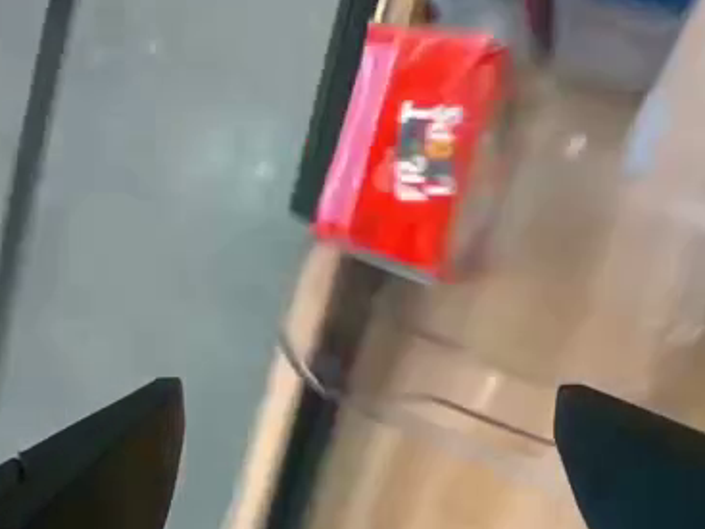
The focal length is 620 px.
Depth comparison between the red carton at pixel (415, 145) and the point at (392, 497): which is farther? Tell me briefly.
The point at (392, 497).
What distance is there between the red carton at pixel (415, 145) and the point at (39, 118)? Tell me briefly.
roughly 149.2 cm
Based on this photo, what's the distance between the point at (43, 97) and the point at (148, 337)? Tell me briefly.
My estimate is 62.3 cm.
